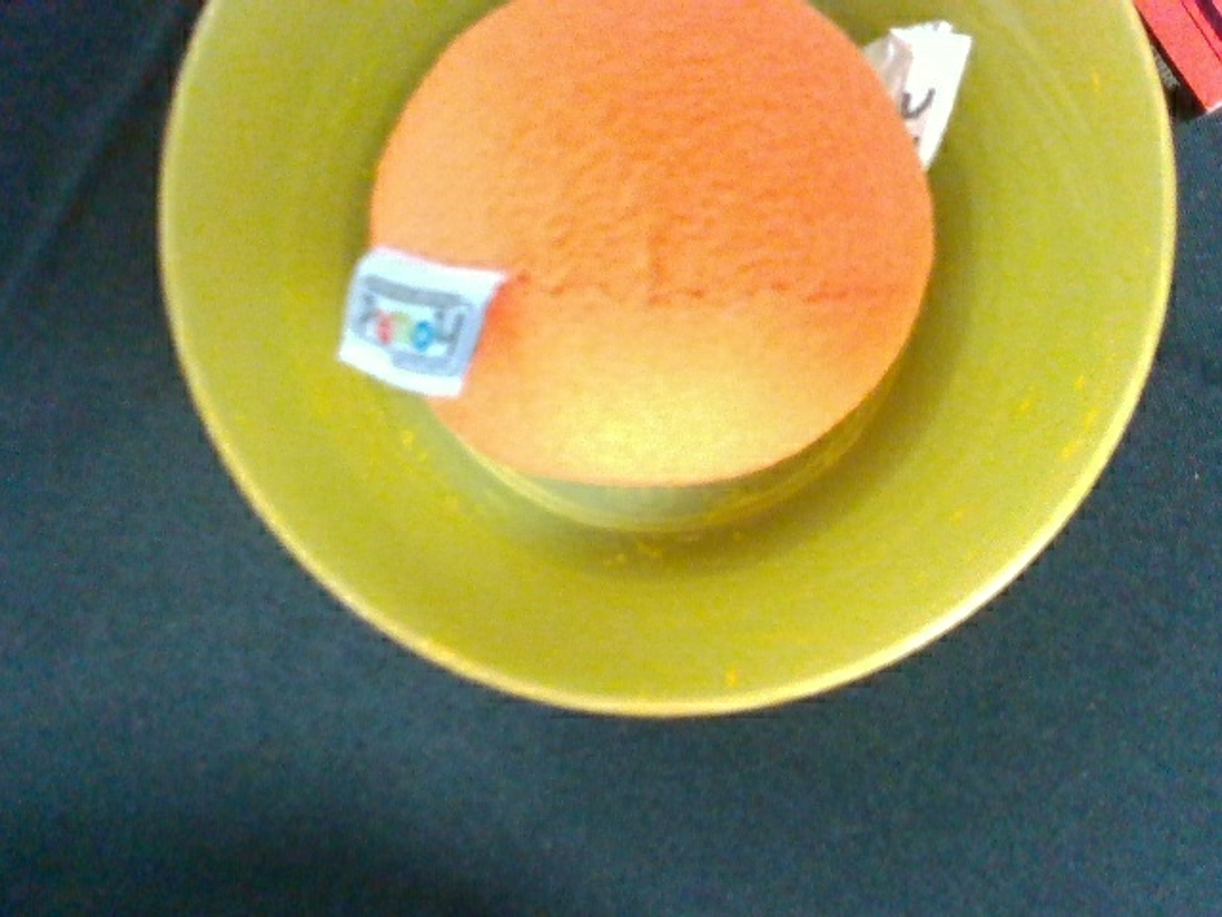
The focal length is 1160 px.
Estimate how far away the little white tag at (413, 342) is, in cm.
13.4
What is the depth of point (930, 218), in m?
0.140
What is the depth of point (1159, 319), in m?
0.137
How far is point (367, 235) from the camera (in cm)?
18.2
